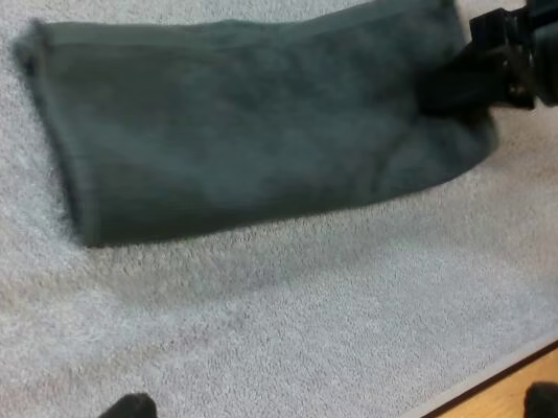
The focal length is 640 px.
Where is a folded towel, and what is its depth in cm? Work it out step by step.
Position in the image: (251, 116)
Endpoints: (46, 134), (468, 109)
Apparent size = √((468 − 46)² + (134 − 109)²) = 423 px
True size ≈ 27.9 cm
Depth = focal length × true size / apparent size = 640 × 27.9 / 423 = 42.2 cm
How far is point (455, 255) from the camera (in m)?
0.459
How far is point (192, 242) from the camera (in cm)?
35.9
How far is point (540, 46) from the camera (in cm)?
37.2
